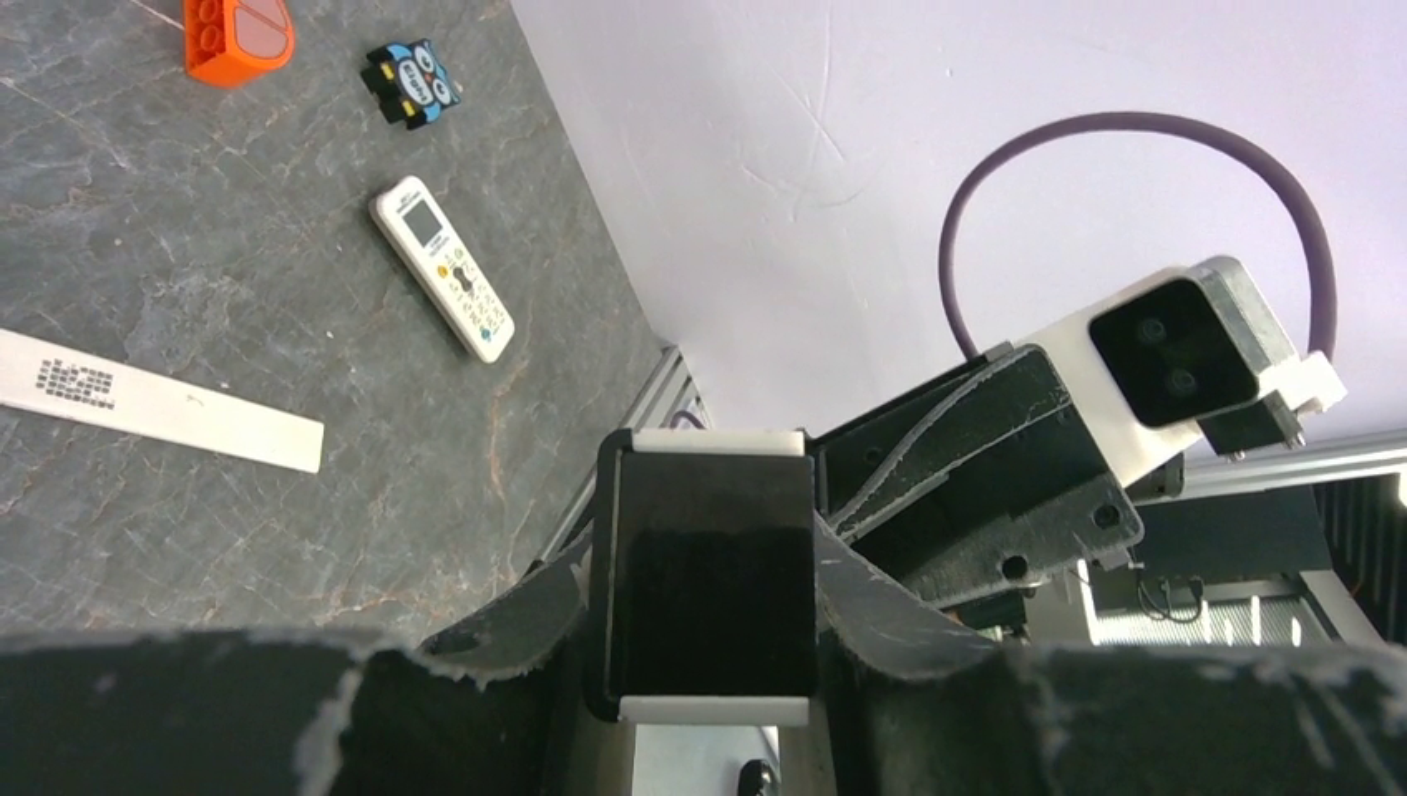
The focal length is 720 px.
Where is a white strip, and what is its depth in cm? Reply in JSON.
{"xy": [148, 405], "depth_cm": 31.5}
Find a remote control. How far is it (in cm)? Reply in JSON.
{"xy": [407, 214], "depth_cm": 45.8}
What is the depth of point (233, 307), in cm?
36.1
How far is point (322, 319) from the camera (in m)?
0.410
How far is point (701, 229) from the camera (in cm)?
78.5
